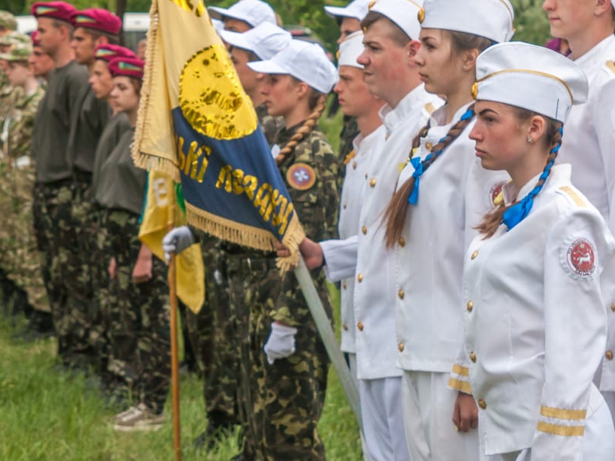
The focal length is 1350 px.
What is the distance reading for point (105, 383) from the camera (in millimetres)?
8564

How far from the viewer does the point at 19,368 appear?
29.1 ft

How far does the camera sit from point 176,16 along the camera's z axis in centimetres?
545

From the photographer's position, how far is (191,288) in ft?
22.9

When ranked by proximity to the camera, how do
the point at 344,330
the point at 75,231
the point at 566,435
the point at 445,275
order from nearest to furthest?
the point at 566,435, the point at 445,275, the point at 344,330, the point at 75,231

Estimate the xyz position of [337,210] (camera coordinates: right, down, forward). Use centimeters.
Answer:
(12, -8, 566)

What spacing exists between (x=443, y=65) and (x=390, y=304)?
89 cm

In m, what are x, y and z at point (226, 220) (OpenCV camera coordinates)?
(-0.31, -0.04, 5.25)

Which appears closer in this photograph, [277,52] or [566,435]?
[566,435]

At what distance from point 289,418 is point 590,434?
6.59ft

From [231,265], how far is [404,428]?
1.45m

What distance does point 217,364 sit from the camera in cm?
724

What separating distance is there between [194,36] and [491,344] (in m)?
2.31

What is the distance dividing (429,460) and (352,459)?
2.67 meters

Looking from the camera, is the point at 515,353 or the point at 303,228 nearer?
the point at 515,353

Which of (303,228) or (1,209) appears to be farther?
(1,209)

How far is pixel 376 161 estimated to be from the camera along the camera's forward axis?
4716 millimetres

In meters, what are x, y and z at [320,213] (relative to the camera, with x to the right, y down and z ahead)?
(0.05, -0.07, 5.48)

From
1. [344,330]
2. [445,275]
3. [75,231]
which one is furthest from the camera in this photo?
[75,231]

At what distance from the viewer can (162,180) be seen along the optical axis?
22.1 ft

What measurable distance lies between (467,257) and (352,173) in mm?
1404

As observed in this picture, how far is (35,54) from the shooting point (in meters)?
9.48

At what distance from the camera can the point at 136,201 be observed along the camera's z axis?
789 centimetres
